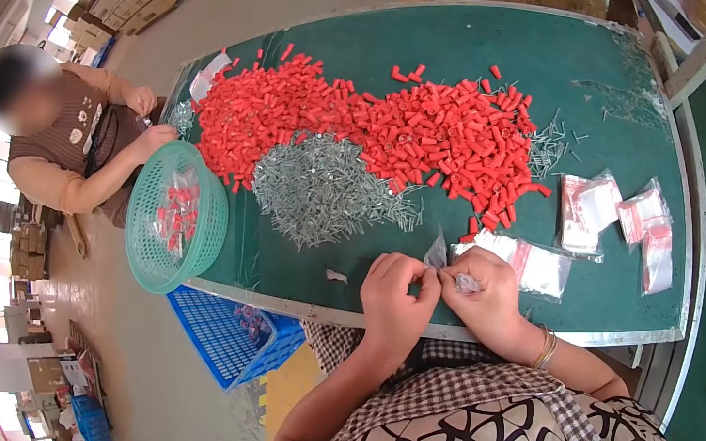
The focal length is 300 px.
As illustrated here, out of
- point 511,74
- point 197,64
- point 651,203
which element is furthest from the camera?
point 197,64

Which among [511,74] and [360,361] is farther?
[511,74]

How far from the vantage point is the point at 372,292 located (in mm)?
296

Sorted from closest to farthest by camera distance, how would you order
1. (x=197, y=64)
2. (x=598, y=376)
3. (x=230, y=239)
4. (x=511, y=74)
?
1. (x=598, y=376)
2. (x=511, y=74)
3. (x=230, y=239)
4. (x=197, y=64)

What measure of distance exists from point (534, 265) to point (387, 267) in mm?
199

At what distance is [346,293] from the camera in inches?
16.37

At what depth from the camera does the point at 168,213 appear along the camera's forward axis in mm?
537

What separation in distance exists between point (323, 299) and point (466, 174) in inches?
10.41

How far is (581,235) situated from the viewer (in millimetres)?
298

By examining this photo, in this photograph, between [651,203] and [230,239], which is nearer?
[651,203]

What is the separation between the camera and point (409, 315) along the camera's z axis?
0.923ft

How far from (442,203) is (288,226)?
23.4cm

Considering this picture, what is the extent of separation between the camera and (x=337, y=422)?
0.944ft

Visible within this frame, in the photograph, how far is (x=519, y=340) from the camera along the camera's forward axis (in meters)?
0.265

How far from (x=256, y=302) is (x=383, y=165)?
0.298 meters

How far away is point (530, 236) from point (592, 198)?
0.333ft

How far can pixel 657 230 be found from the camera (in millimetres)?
246

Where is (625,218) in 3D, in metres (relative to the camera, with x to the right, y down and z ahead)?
(0.359, -0.007, 0.271)

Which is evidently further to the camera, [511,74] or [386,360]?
[511,74]

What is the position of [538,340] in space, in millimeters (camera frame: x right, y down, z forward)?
(207, 135, 268)

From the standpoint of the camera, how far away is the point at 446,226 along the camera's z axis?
1.257 feet

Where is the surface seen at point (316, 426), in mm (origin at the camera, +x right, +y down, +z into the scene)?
(-48, 241, 288)

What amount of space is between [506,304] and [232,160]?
0.489 meters
